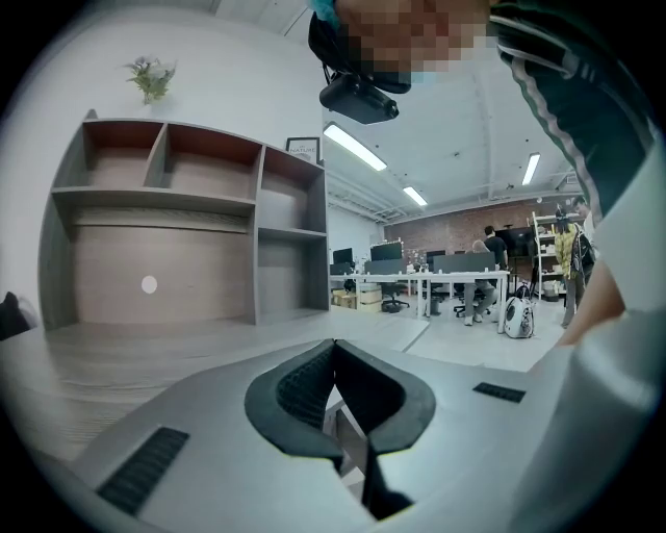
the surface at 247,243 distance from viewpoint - 480 mm
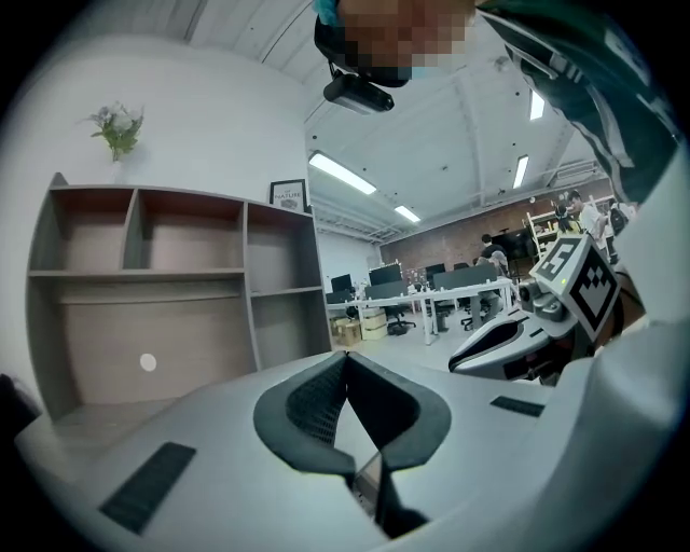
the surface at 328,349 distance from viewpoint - 567 mm
